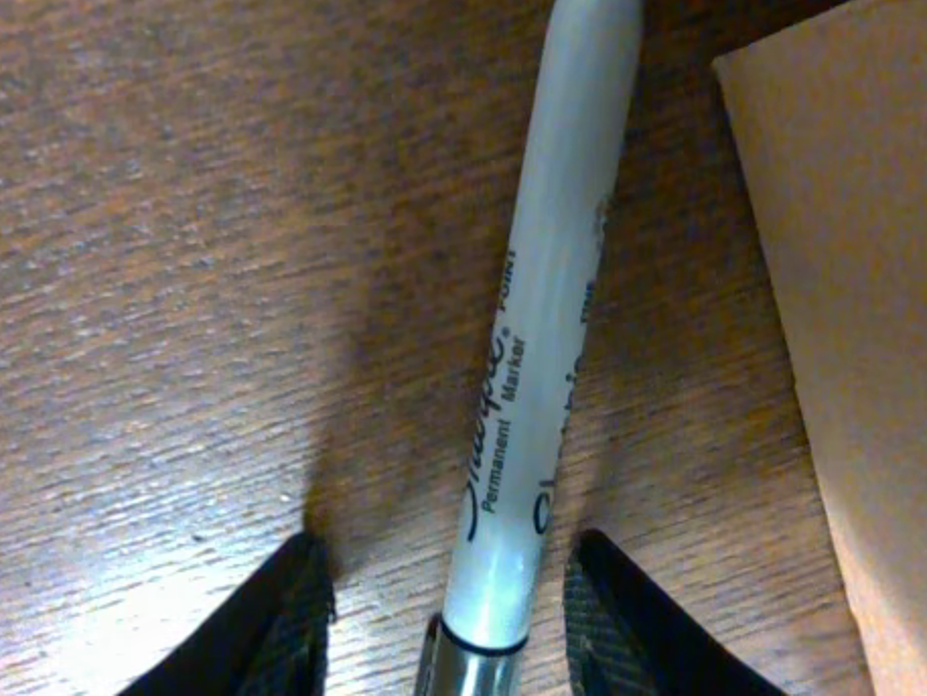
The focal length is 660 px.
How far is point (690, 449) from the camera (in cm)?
9.5
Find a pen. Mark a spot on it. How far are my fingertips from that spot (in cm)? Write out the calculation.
Where the fingertips would meet: pixel (453, 565), depth ~ 9.5 cm
Pen: pixel (477, 638), depth ~ 8.9 cm
Forward = object depth - fingertip depth = 8.9 - 9.5 = -0.6 cm
Right of the fingertips ~ 0.3 cm
Down from the fingertips ~ 0.8 cm
Straight-line distance = sqrt(forward**2 + right**2 + down**2) = sqrt((-0.6)**2 + 0.3**2 + 0.8**2) = 1.0 cm
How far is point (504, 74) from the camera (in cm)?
8.1
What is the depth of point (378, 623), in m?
0.10
